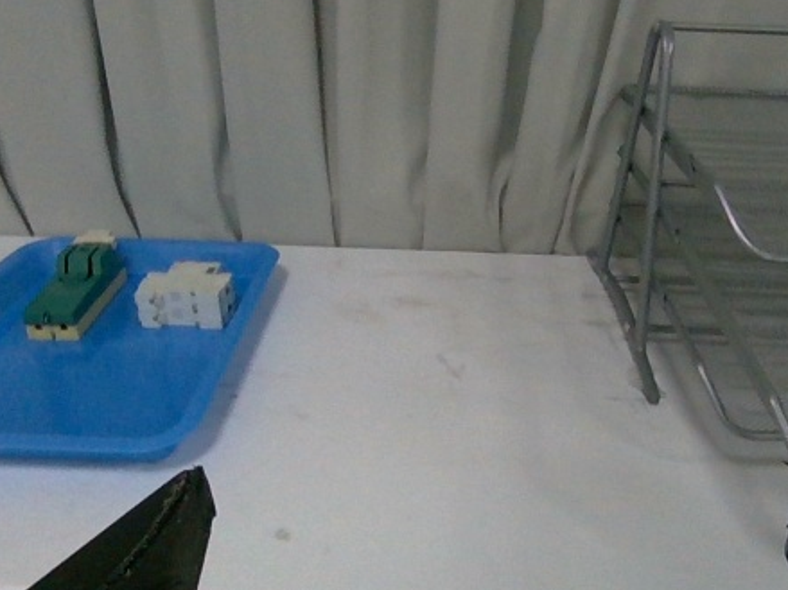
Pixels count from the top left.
Relative to the white component, is steering to the left a move away from or toward it? Toward
If you stood opposite the camera facing the lens, which side is the green switch block at (76, 284) on, left or right? Right
